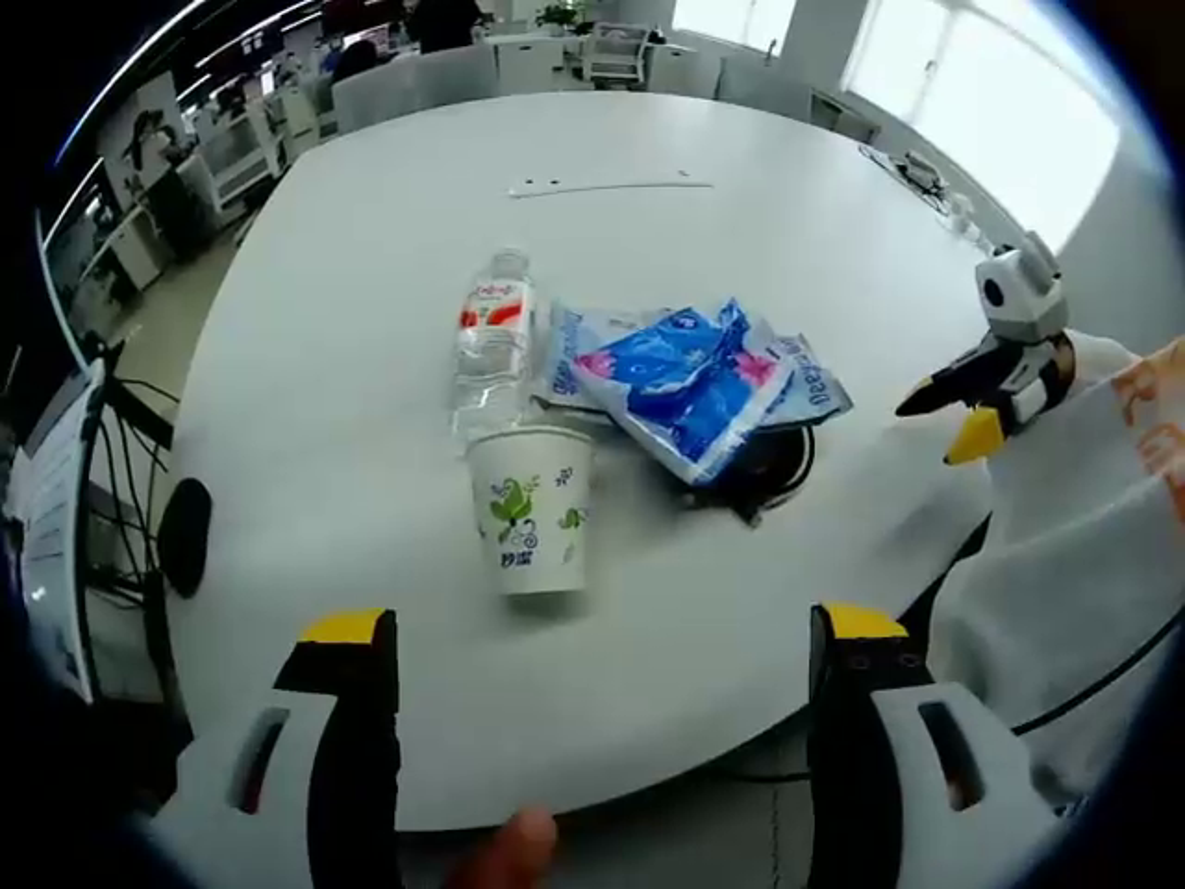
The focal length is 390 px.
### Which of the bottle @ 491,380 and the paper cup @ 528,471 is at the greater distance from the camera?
The bottle sits farther back.

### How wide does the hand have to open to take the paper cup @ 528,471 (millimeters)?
Probably around 57 mm.

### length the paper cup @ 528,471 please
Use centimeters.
I'd guess 8.1 cm.

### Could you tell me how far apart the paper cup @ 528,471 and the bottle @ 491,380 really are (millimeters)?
My estimate is 70 mm.

